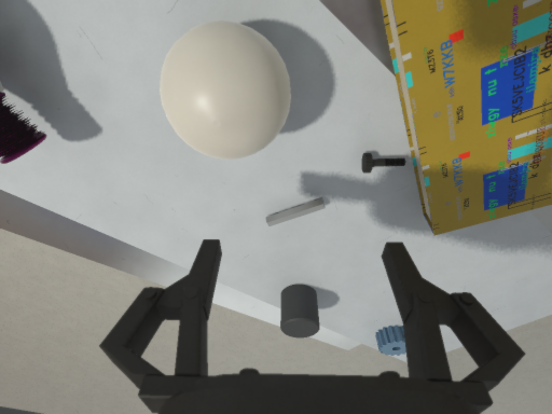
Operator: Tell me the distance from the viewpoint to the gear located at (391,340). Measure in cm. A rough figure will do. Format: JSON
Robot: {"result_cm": 32}
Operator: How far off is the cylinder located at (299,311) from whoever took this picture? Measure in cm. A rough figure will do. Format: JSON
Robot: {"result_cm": 25}
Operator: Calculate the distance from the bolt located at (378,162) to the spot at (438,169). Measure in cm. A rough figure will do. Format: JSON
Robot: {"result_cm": 3}
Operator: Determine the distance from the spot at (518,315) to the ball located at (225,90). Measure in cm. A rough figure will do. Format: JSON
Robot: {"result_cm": 37}
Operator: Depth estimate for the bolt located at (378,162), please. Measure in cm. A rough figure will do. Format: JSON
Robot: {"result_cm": 18}
